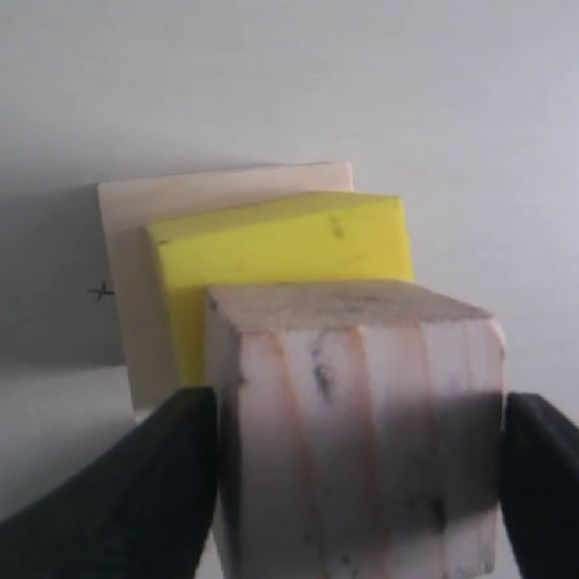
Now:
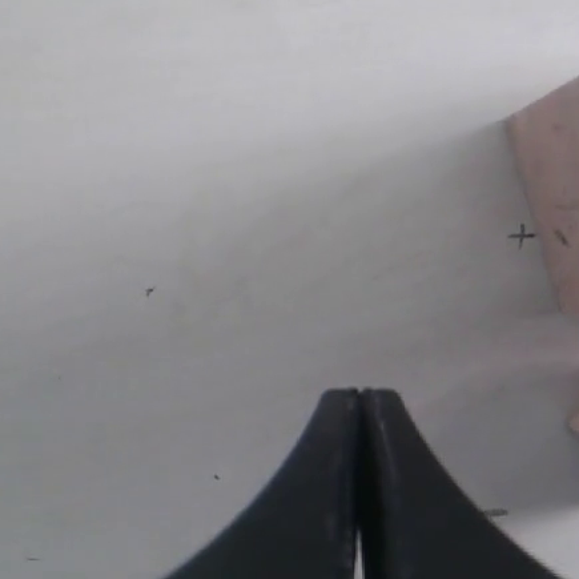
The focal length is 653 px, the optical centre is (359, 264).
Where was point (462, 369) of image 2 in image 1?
[17, 405]
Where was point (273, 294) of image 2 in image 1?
out of view
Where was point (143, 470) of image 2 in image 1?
out of view
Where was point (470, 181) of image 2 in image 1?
[56, 234]
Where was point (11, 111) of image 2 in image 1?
out of view
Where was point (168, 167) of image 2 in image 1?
out of view
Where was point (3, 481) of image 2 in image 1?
out of view
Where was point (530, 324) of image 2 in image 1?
[95, 371]
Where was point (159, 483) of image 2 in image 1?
out of view
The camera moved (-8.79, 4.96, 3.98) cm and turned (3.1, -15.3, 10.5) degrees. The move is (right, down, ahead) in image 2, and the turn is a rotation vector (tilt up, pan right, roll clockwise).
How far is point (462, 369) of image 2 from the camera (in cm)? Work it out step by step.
In image 1: (17, 405)
Lens distortion: small
With the camera's turn undone = (17, 405) rotated by (-3.1, 15.3, -10.5) degrees = (243, 469)
Shift in x = 243 - 462 = -219 px
Pixels from centre = 243 - 359 = -116 px
Depth = (focal length × move right - pixels from centre × move ahead) / shift = (653 × (-8.79) - (-116) × 3.98) / (-219) = (-5739.87 - (-461.68)) / (-219) = -5278.19 / (-219) = 24.1 cm
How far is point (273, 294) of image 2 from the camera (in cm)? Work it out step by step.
In image 1: out of view, so can't triangulate
Depth by eye ≈ 23.7 cm
